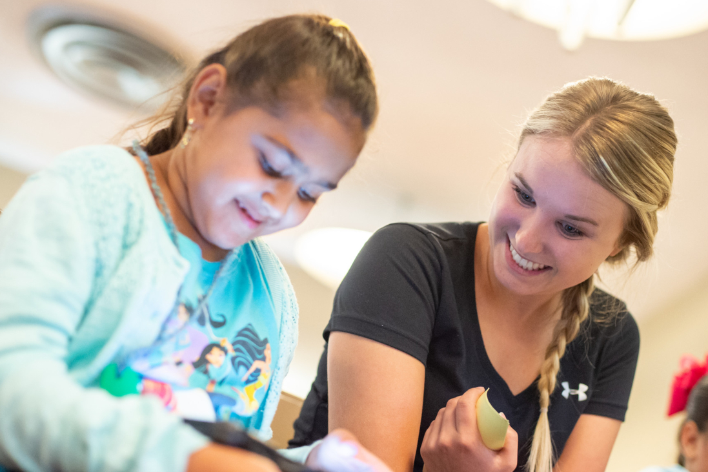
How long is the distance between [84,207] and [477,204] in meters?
2.51

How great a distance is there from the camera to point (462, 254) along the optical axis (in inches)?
41.5

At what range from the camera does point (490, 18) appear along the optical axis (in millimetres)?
1780

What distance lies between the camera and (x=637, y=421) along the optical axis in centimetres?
300

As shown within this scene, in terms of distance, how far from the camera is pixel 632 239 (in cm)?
106

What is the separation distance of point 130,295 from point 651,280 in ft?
8.97

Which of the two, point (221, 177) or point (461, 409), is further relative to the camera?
point (461, 409)

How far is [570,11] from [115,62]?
1680 millimetres

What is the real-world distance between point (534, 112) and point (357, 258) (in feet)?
1.35

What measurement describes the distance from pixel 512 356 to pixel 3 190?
153 inches

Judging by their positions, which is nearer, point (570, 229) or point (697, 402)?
point (570, 229)

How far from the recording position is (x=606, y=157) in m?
0.90

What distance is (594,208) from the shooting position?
919 millimetres

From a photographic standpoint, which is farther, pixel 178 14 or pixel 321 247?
pixel 321 247

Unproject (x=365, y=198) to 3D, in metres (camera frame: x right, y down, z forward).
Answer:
(0.06, -0.19, 3.07)

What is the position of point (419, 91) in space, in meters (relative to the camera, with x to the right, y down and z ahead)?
(0.24, -0.54, 2.19)

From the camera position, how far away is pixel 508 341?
3.37 feet

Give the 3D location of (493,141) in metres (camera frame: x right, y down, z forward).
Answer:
(0.56, -0.38, 2.39)

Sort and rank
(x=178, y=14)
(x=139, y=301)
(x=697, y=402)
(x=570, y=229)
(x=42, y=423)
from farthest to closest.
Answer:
1. (x=178, y=14)
2. (x=697, y=402)
3. (x=570, y=229)
4. (x=139, y=301)
5. (x=42, y=423)

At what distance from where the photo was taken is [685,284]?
293 cm

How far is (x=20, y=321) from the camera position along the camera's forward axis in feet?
1.52

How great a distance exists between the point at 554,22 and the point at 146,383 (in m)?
1.30

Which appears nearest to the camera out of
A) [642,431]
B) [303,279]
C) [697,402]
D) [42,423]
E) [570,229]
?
[42,423]
